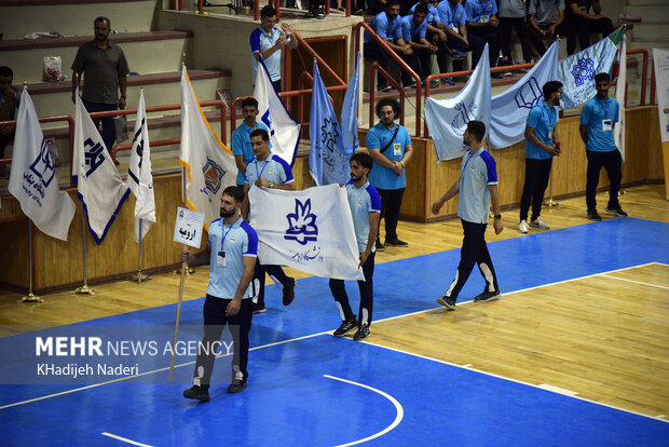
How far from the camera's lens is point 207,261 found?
1480 cm

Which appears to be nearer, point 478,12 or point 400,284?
point 400,284

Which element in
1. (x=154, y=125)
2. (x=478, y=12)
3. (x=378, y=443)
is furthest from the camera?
(x=478, y=12)

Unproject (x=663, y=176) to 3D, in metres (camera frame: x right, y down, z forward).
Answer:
(6.29, -0.90, 20.72)

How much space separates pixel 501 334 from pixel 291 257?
2447 mm

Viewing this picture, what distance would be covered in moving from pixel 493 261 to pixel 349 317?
3957 millimetres

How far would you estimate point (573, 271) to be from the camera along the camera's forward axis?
14.5 m

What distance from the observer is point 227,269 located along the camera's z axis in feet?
30.9

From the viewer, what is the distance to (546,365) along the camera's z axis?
10.7 metres

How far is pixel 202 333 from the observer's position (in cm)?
1183

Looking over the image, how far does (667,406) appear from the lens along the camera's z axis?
968cm

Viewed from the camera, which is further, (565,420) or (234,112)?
(234,112)

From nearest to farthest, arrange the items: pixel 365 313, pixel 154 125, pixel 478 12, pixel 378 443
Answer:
pixel 378 443, pixel 365 313, pixel 154 125, pixel 478 12

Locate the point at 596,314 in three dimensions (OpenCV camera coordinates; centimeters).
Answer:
(302, 105, 1250)

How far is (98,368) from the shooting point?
10.7 metres

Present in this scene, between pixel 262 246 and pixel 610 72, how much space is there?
34.5 ft

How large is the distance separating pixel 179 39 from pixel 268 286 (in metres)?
6.45

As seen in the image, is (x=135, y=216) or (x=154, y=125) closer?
(x=135, y=216)

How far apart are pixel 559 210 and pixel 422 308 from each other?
6495mm

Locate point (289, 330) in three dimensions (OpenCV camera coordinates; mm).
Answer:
(-491, 1177, 11859)

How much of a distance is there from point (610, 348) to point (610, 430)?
2346 mm

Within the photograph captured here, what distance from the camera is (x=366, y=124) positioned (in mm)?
18891

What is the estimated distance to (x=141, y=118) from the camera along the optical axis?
13289 mm
